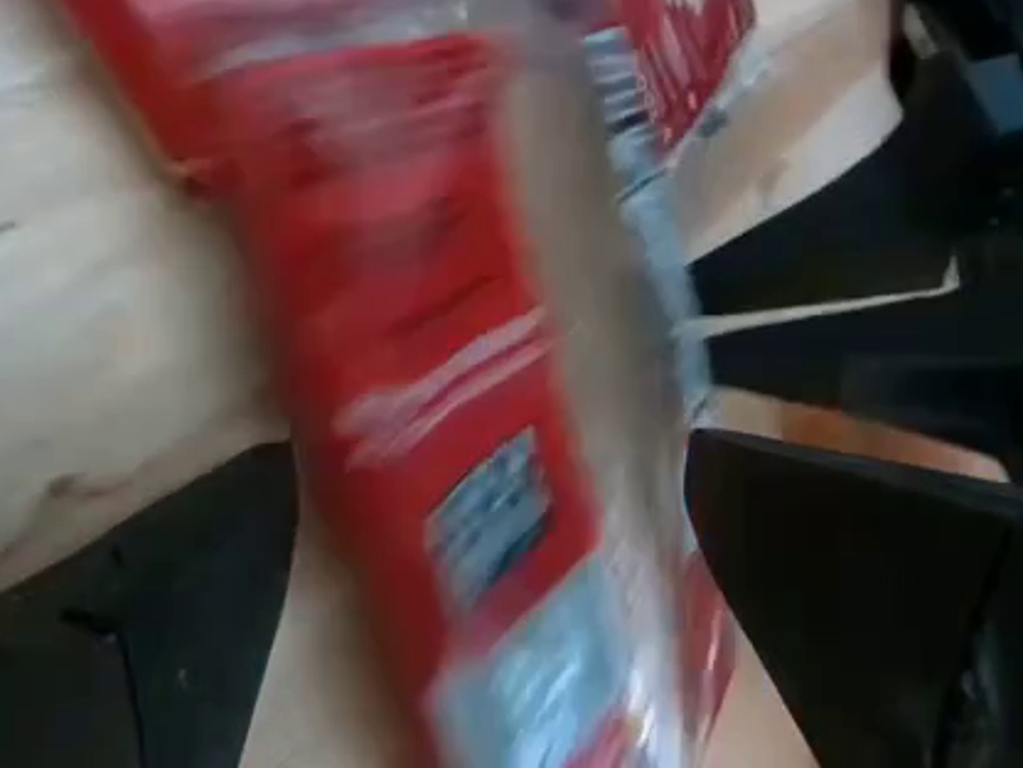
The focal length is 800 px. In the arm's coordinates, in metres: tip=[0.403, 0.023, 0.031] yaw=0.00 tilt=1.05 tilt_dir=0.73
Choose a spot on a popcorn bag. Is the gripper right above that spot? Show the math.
Popcorn bag: at (470, 377)
Going straight down, the gripper lands at: (406, 477)
Gap right in the picture ≈ 0.011 m
Gap up in the picture ≈ 0.016 m
Picture right, in the arm's axes = (cos(yaw), sin(yaw)) = (cos(0.00), sin(0.00)) = (1.000, 0.000)
Picture up, in the arm's axes = (-sin(yaw), cos(yaw)) = (0.000, 1.000)
Move = gap right × picture right + gap up × picture up = 0.011 × (1.000, 0.000) + 0.016 × (0.000, 1.000) = (0.011, 0.016) m
Target = tip + move = (0.403, 0.023) + (0.011, 0.016) = (0.414, 0.039) m
Length of the move = √(0.011² + 0.016²) = 0.019 m
Lined up (within 0.02 m)? 0.019 < 0.02, so yes
